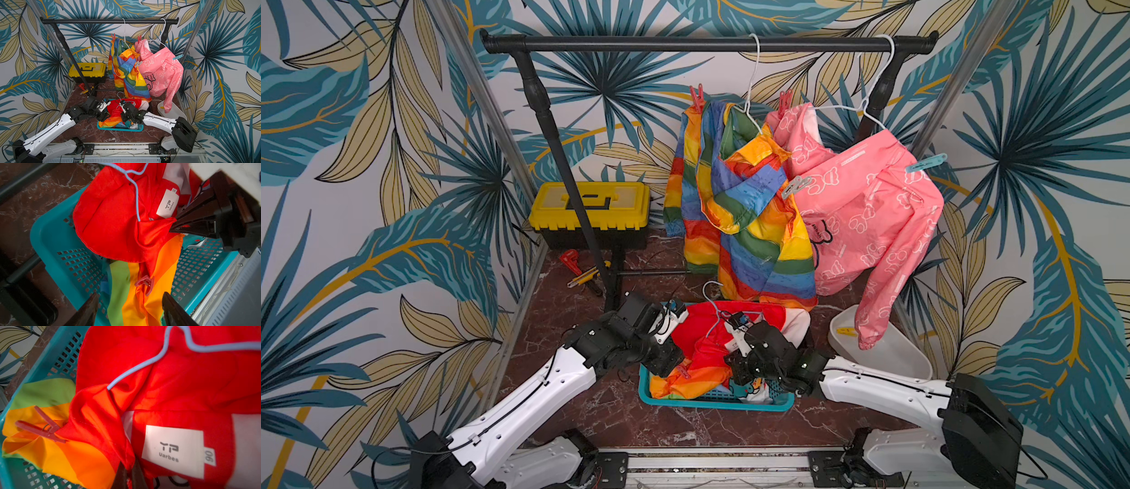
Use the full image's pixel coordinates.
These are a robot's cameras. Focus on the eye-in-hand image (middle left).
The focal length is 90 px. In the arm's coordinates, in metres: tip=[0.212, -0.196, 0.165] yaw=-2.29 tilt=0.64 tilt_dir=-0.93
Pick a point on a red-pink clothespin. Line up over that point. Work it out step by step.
Red-pink clothespin: at (145, 282)
Where the gripper would land: (125, 283)
Offset right in the picture: about 0.035 m
Offset up in the picture: about -0.002 m
Picture right, in the arm's axes = (cos(yaw), sin(yaw)) = (cos(-2.29), sin(-2.29)) = (-0.659, -0.752)
Picture up, in the arm's axes = (-sin(yaw), cos(yaw)) = (0.752, -0.659)
Move = offset right * picture right + offset up * picture up = 0.035 * (-0.659, -0.752) + (-0.002) * (0.752, -0.659) = (-0.025, -0.025) m
Goal = tip + move = (0.212, -0.196) + (-0.025, -0.025) = (0.187, -0.221) m
Distance to move = sqrt((-0.025)^2 + (-0.025)^2) = 0.035 m
Lined up before the move (within 0.02 m)? 0.035 >= 0.02, so no
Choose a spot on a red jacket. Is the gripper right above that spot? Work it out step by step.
Red jacket: at (112, 219)
Where the gripper would land: (125, 283)
Offset right in the picture: about -0.022 m
Offset up in the picture: about 0.101 m
Picture right, in the arm's axes = (cos(yaw), sin(yaw)) = (cos(-2.29), sin(-2.29)) = (-0.659, -0.752)
Picture up, in the arm's axes = (-sin(yaw), cos(yaw)) = (0.752, -0.659)
Move = offset right * picture right + offset up * picture up = -0.022 * (-0.659, -0.752) + 0.101 * (0.752, -0.659) = (0.090, -0.050) m
Goal = tip + move = (0.212, -0.196) + (0.090, -0.050) = (0.302, -0.246) m
Distance to move = sqrt(0.090^2 + (-0.050)^2) = 0.103 m
Lined up (within 0.02 m)? 0.103 >= 0.02, so no
